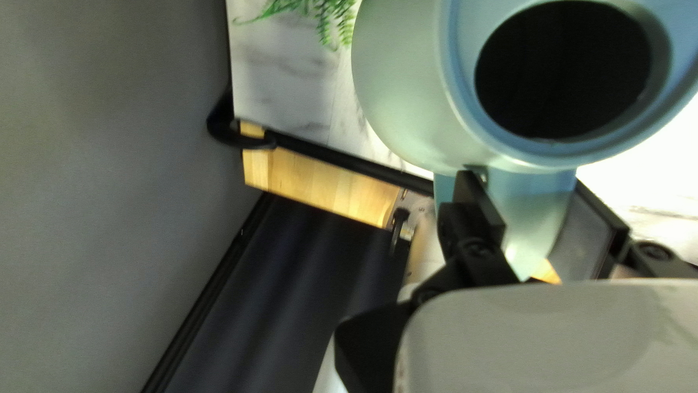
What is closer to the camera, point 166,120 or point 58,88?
point 58,88

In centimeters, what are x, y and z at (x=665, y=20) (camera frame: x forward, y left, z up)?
(10.6, -8.6, 5.0)

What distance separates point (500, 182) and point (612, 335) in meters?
0.076

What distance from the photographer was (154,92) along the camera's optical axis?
1.540 feet

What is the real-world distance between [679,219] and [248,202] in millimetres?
788

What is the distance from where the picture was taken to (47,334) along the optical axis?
430 mm

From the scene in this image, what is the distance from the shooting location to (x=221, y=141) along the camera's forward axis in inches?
24.26

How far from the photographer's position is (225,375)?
0.759 metres

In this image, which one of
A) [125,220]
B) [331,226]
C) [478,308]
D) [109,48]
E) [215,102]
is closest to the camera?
[478,308]

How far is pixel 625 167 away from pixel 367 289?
56.3 centimetres

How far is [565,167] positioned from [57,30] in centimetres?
39.5

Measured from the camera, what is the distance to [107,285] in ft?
1.658

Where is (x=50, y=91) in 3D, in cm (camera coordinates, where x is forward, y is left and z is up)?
(33.7, 25.9, 9.9)

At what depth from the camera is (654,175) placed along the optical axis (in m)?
0.497

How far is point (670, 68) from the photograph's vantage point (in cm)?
11.1

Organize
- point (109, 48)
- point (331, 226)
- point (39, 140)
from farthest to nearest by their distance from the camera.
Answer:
point (331, 226), point (109, 48), point (39, 140)

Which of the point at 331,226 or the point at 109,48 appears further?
the point at 331,226

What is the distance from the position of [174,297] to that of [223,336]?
0.494ft

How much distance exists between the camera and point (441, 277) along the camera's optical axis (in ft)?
0.353

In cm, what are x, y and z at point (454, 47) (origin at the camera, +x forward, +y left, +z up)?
(10.5, -2.8, 4.2)

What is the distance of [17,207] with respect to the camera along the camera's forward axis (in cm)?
34.4

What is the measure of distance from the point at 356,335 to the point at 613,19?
0.422ft

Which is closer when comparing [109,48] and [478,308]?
[478,308]
